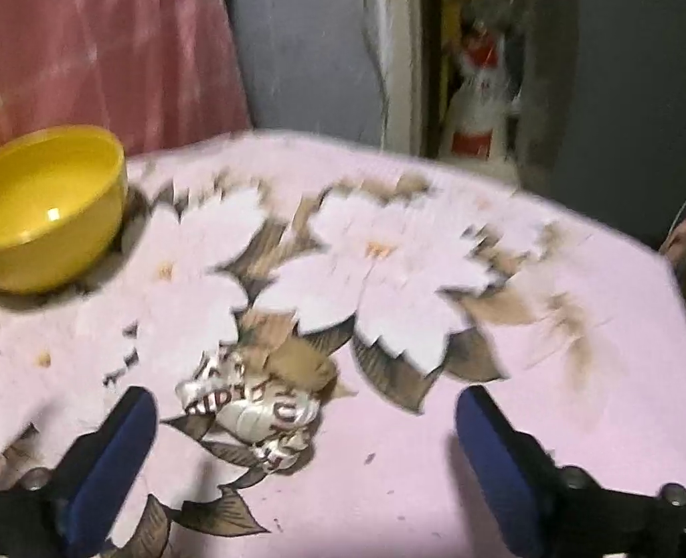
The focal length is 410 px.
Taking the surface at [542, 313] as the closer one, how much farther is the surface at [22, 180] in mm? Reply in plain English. Around 84 mm deeper.
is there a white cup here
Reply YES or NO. NO.
